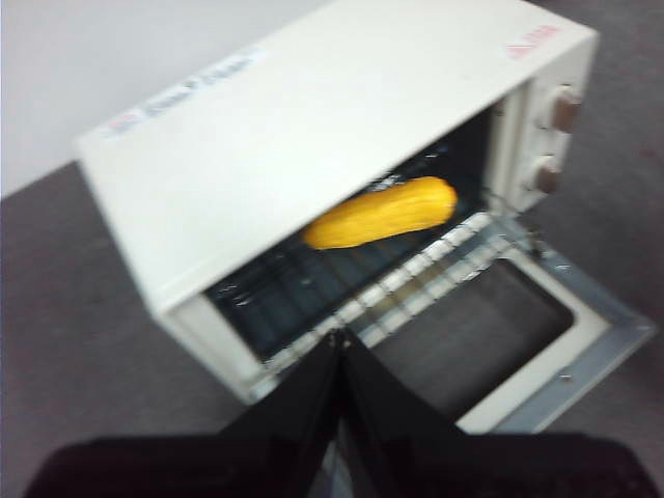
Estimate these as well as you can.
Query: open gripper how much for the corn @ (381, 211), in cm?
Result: about 3.9 cm
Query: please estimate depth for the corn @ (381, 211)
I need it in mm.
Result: about 382 mm
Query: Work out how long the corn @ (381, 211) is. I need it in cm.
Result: about 13.2 cm
